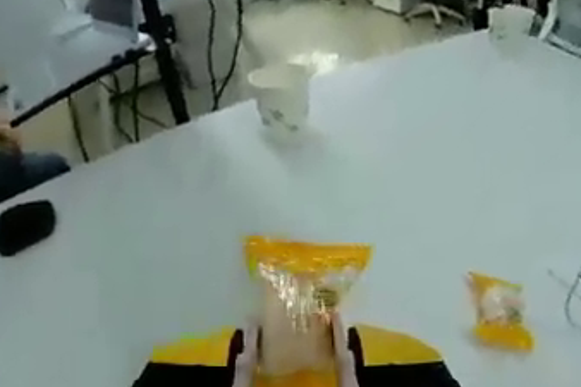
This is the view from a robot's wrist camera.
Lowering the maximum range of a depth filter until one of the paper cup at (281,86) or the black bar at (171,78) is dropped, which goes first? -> the black bar
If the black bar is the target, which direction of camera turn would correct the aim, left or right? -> left
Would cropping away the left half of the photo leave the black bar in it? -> no
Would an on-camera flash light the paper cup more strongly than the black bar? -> yes
